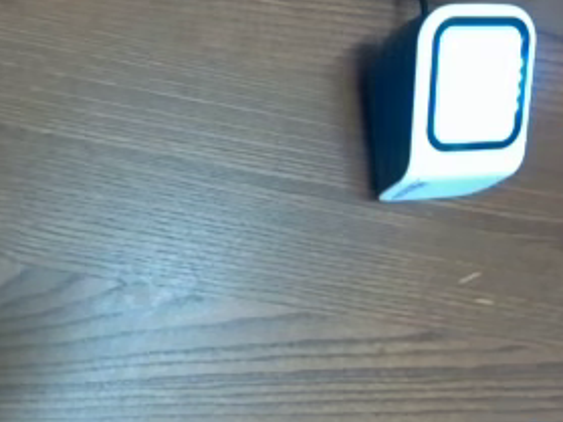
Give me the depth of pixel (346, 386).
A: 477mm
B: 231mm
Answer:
A
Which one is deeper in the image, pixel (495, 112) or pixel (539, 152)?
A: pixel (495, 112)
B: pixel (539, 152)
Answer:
B
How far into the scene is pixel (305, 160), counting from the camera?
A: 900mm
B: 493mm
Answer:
B
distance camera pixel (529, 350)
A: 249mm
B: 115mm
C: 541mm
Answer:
C
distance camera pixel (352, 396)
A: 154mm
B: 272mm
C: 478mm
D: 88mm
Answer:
C
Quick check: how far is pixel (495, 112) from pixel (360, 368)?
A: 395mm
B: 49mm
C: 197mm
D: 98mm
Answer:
C
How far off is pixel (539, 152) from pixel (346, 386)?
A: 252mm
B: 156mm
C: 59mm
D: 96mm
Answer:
A
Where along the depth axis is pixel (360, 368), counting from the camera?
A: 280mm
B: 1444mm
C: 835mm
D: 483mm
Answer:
D
